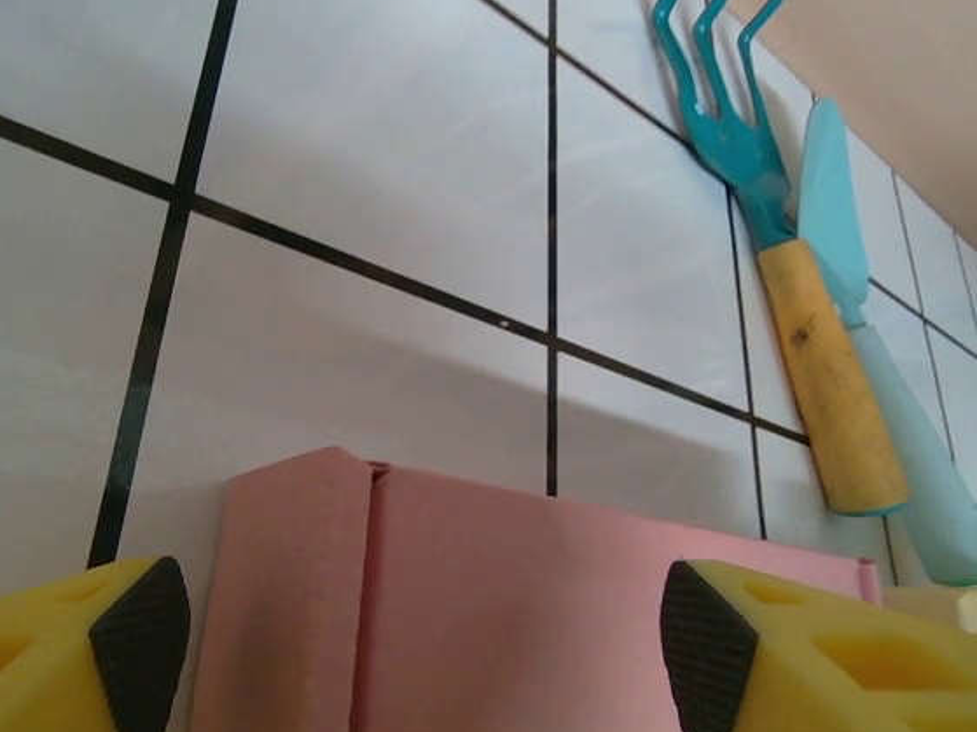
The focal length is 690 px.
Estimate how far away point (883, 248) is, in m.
0.367
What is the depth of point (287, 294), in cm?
13.6
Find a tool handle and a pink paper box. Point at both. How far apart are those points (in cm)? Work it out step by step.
Tool handle: pixel (850, 444), depth ≈ 24.0 cm
Pink paper box: pixel (401, 610), depth ≈ 8.6 cm
Difference across the image ≈ 15.4 cm
Depth difference = 24.0 - 8.6 = 15.4 cm
Total distance = √(difference across the image² + depth difference²) = √(15.4² + 15.4²) = 21.8 cm
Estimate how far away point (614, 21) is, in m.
0.247
